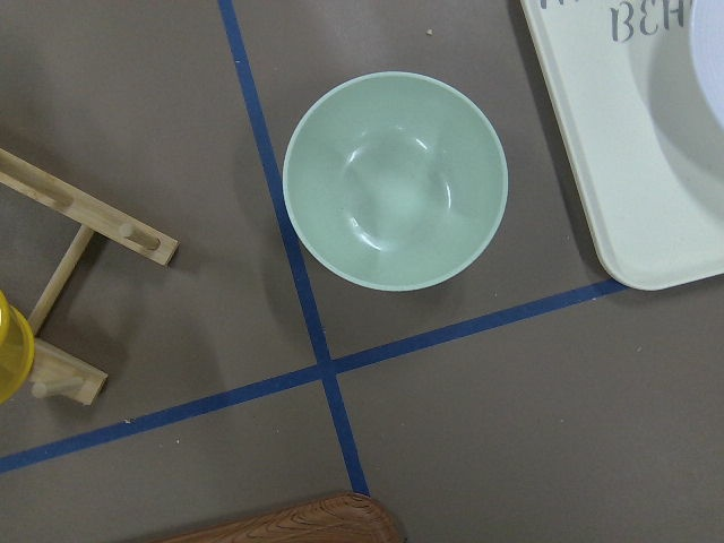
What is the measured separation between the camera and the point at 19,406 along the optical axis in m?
0.352

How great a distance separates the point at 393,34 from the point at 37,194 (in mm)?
262

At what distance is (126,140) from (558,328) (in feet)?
1.080

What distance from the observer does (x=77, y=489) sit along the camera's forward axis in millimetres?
347

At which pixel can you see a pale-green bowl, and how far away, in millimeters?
[394, 182], 357 millimeters

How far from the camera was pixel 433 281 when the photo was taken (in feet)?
1.007

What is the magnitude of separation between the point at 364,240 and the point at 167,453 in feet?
0.635

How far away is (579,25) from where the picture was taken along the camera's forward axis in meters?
0.381

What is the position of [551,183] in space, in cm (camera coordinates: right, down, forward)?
(13.4, -6.3, 37.0)

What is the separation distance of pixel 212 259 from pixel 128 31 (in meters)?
0.180

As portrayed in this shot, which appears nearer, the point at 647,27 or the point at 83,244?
the point at 83,244

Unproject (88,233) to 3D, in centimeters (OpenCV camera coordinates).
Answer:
(-18.6, -2.7, 35.8)

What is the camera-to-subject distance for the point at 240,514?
346mm

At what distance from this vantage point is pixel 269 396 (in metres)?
0.355

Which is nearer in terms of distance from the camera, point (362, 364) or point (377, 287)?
point (377, 287)

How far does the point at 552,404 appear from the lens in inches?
14.01

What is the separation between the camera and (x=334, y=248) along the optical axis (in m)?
0.330

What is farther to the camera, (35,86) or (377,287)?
(35,86)
